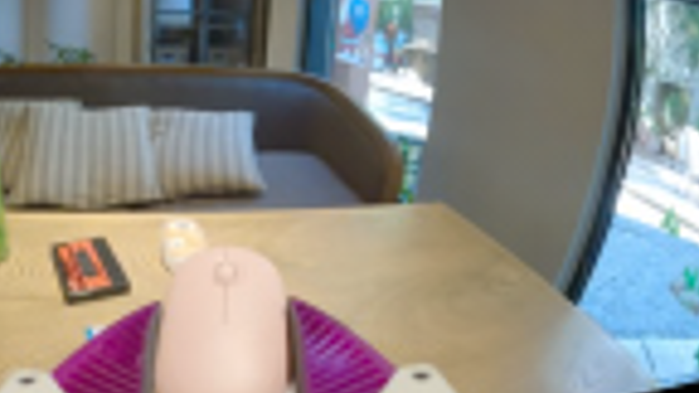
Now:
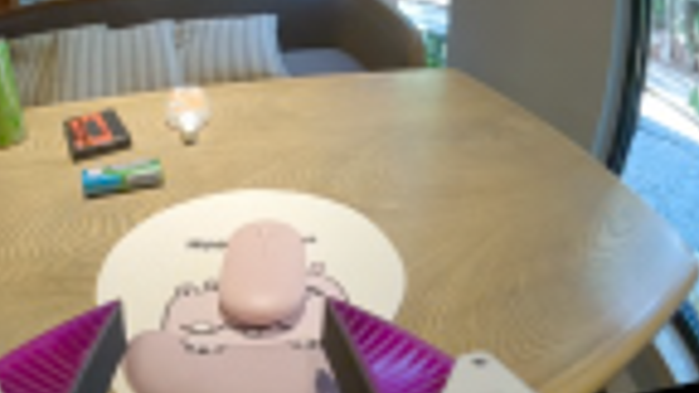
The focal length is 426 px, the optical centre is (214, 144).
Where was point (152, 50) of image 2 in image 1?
[127, 138]
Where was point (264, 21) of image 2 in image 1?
[241, 119]
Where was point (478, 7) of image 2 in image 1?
[459, 123]
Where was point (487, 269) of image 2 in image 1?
out of view
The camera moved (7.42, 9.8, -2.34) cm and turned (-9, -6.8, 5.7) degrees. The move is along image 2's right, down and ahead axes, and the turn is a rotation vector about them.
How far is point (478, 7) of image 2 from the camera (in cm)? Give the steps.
In image 1: (459, 123)
Lens distortion: too large to triangulate
Estimated depth ≈ 107.7 cm
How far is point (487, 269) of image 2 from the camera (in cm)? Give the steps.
In image 1: out of view, so can't triangulate
Estimated depth ≈ 27.1 cm
